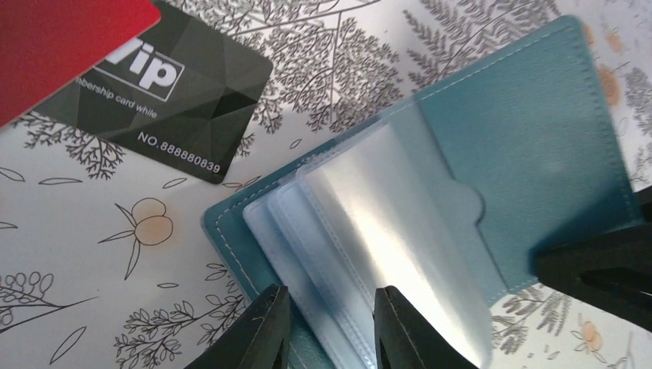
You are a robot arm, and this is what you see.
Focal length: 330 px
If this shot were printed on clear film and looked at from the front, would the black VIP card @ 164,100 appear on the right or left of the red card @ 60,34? right
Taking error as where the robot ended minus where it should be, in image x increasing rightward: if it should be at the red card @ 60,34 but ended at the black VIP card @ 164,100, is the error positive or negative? positive
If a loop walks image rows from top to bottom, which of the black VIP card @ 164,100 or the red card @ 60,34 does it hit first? the red card
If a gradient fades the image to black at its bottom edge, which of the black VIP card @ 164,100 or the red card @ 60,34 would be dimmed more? the black VIP card
